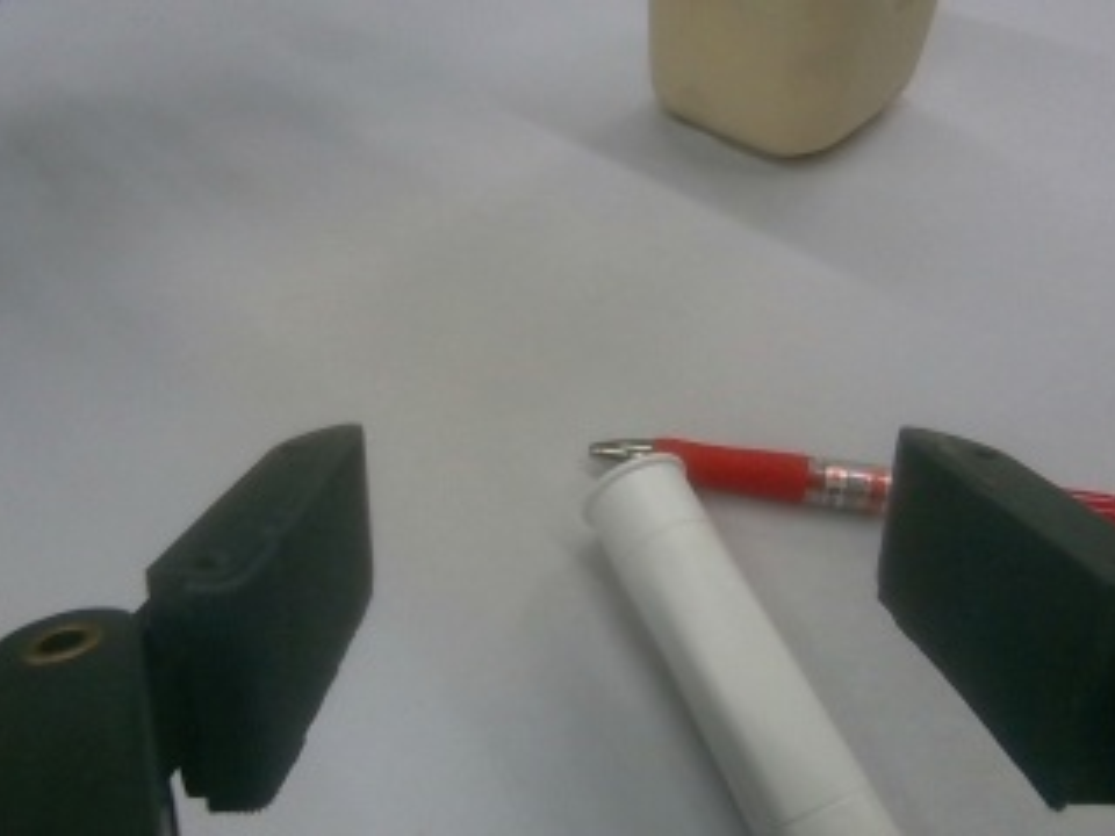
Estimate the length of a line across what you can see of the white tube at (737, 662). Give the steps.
Physical size ≈ 2.2 cm
Edge pixels: (684, 694), (777, 639)
Size in pixels = √((777 − 684)² + (694 − 639)²) = 108 px
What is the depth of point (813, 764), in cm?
13.5
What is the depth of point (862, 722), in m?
0.156
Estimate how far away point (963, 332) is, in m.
0.224
